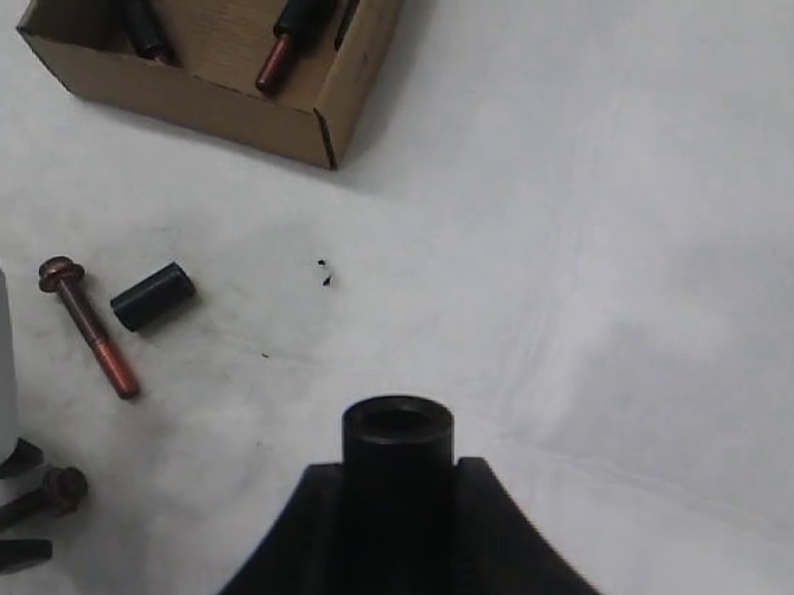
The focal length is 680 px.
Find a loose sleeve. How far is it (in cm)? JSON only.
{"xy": [155, 296], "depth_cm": 31.2}
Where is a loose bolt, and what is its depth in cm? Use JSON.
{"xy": [87, 326], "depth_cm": 31.1}
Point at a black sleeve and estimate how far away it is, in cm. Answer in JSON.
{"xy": [399, 556], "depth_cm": 10.2}
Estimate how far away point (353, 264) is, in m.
0.32
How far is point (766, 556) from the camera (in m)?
0.28
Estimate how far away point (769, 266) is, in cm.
31.2
